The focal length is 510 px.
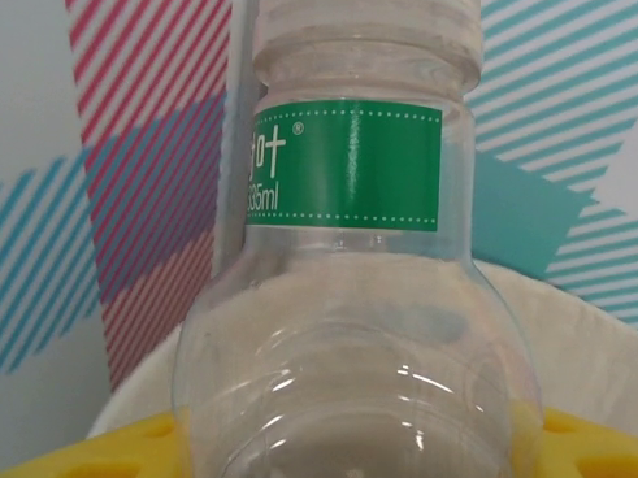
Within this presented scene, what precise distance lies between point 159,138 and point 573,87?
18.4cm

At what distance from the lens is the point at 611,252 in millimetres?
244

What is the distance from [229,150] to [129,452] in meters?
0.22

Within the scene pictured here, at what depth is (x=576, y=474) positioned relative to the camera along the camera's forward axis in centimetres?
6.4

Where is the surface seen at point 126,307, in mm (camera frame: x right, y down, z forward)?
(-99, 35, 268)

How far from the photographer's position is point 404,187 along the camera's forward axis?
0.283 feet

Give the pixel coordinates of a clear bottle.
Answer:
[356, 314]

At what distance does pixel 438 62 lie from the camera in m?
0.09

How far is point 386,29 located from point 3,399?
218mm

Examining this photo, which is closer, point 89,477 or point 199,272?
point 89,477

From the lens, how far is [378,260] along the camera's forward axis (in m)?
0.08

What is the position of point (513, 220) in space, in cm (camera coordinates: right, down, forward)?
(10.2, -1.0, 26.2)

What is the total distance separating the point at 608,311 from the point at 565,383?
0.04 metres

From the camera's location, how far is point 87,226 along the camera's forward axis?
21.5cm

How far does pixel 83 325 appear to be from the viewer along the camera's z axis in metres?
0.24

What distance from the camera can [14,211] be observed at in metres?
0.18

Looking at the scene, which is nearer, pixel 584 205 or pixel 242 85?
pixel 584 205
